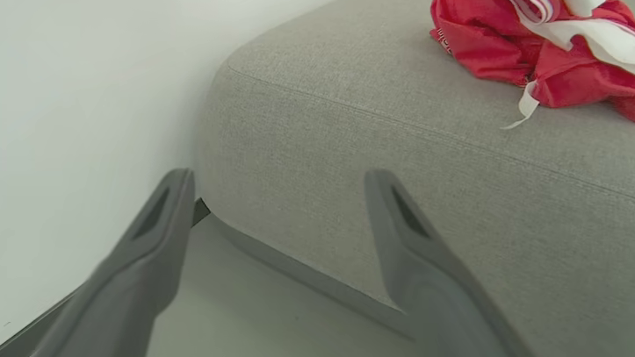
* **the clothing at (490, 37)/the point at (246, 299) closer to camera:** the clothing at (490, 37)
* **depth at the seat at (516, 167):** 38.4cm
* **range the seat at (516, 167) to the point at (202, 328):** 43.5cm
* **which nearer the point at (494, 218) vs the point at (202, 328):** the point at (494, 218)
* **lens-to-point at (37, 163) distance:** 43.5cm
